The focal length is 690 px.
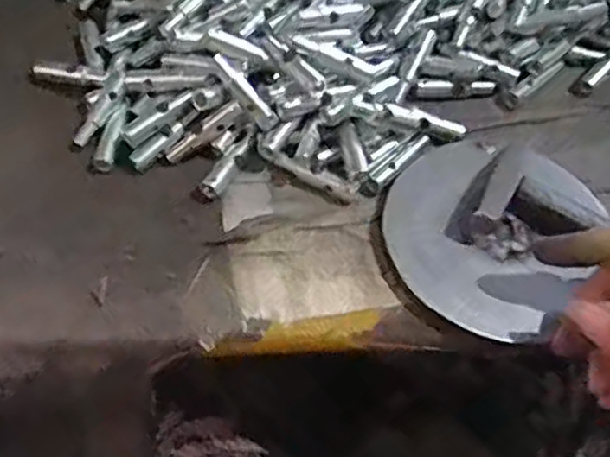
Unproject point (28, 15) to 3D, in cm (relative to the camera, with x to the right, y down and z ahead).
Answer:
(-18.2, -14.1, 44.7)

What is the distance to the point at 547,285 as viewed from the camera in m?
0.382

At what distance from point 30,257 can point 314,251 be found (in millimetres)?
153

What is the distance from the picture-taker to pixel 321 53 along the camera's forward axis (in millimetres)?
400

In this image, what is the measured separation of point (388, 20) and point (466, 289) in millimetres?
179

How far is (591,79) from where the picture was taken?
0.475 meters

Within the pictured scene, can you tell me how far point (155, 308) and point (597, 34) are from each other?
34.4 centimetres

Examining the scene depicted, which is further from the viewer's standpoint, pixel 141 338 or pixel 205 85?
pixel 205 85

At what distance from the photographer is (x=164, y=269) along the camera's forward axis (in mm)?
366

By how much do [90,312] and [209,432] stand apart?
161mm

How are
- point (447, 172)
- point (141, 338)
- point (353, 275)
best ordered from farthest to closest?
point (447, 172)
point (353, 275)
point (141, 338)

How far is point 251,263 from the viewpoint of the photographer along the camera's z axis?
370 mm

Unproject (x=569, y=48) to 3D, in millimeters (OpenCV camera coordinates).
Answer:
(173, -118, 480)

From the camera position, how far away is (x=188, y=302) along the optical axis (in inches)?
14.00

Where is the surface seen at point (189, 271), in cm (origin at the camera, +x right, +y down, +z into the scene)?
(-6.2, 2.3, 36.5)

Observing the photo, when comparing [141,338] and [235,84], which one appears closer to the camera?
[141,338]

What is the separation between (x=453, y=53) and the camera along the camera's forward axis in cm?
44.6

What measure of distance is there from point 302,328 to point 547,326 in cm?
12.6

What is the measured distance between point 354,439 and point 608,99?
59.0cm

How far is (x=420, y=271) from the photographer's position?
0.369 metres

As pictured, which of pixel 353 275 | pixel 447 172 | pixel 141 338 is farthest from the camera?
pixel 447 172

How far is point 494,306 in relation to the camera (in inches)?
14.58

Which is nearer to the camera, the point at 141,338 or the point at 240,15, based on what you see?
the point at 141,338
